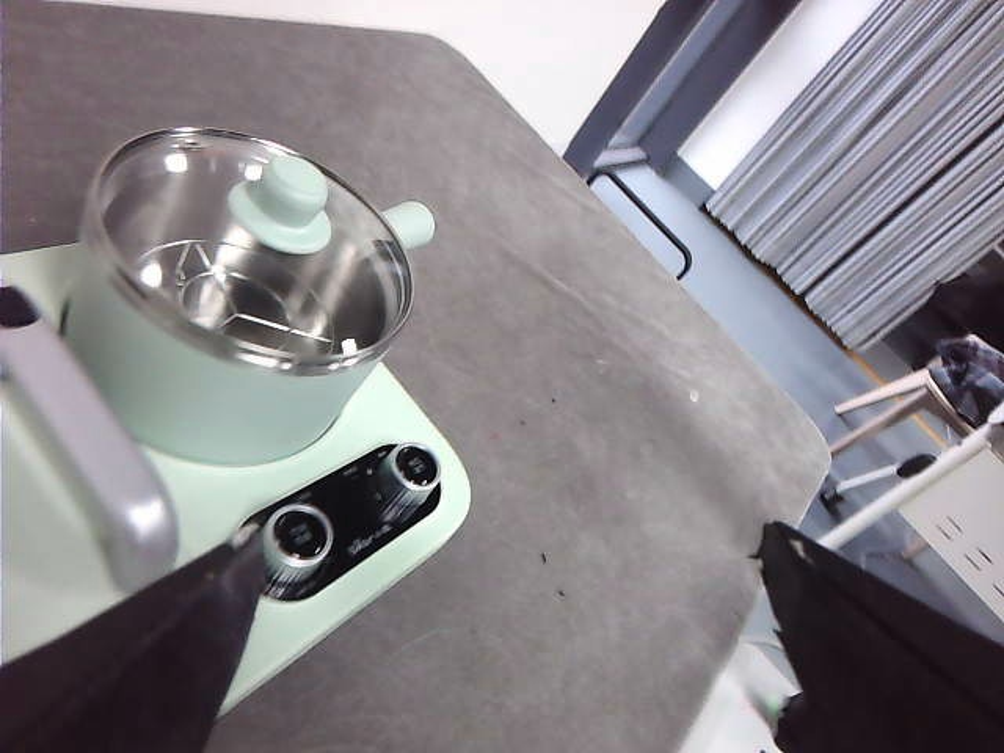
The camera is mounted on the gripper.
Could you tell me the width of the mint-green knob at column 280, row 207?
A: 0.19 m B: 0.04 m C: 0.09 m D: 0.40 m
B: 0.04 m
